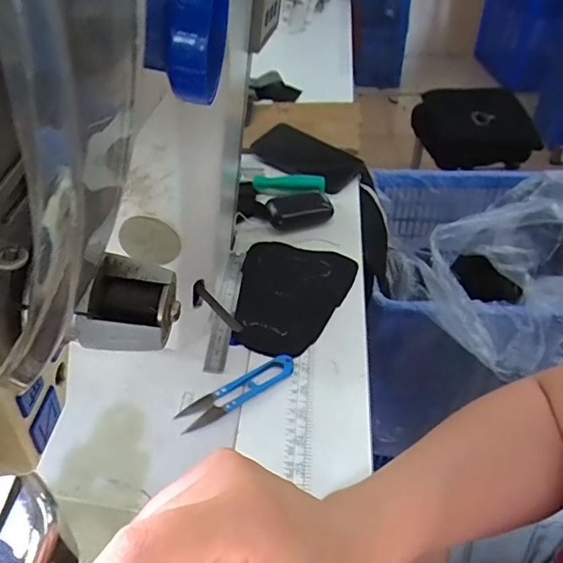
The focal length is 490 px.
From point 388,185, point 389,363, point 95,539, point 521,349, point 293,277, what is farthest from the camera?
point 388,185

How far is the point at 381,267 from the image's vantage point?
60.6 centimetres

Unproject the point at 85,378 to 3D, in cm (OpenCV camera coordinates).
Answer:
(-17.3, 8.6, 43.6)

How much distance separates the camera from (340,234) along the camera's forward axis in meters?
0.62

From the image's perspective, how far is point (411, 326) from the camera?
2.651ft

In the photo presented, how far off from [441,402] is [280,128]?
0.55 metres

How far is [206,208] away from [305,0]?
1543 millimetres

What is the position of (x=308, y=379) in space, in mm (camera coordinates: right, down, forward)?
(26, 93, 466)

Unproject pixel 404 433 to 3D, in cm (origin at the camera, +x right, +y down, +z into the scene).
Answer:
(22.8, 28.3, 91.9)

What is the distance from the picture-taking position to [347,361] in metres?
0.48

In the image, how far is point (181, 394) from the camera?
17.50 inches

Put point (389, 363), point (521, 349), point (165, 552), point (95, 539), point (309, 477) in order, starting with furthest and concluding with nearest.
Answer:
point (389, 363) > point (521, 349) > point (309, 477) > point (95, 539) > point (165, 552)

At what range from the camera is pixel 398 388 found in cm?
87.8

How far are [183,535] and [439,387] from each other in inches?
29.83

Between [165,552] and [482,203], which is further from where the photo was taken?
[482,203]

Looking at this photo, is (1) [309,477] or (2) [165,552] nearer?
(2) [165,552]

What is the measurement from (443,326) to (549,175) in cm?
45.2

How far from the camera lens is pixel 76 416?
0.41m

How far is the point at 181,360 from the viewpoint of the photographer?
467 mm

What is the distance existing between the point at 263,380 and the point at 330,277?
0.15 meters

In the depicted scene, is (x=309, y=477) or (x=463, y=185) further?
(x=463, y=185)

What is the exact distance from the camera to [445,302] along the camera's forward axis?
2.514 ft

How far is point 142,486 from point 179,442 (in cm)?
4.4
